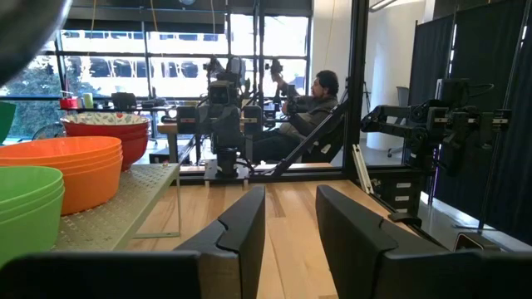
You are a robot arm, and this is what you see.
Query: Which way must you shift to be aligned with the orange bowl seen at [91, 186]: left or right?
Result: Left!
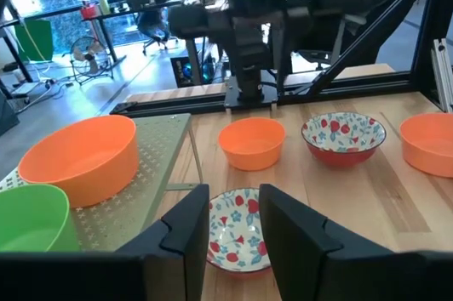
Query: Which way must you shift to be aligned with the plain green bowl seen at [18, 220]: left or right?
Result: Left!
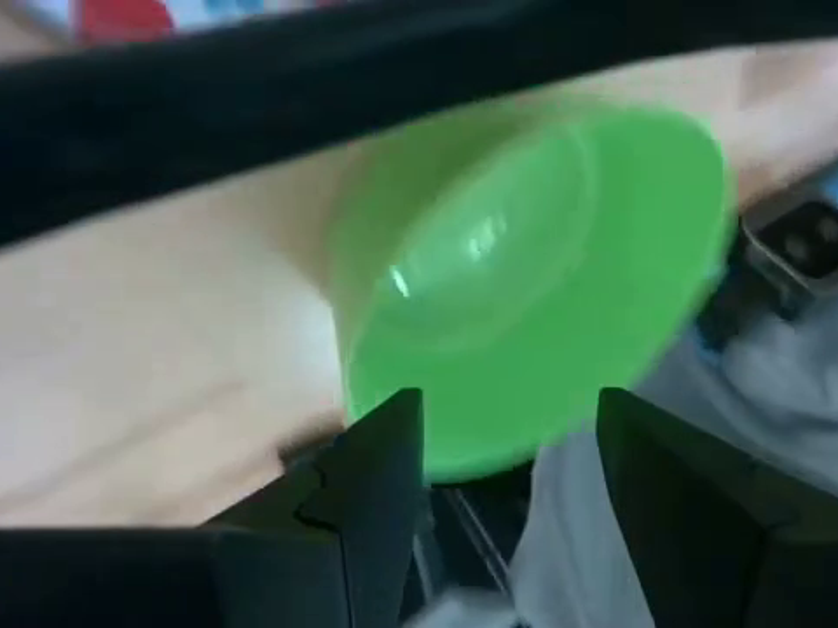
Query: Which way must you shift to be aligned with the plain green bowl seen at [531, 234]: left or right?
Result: Right!
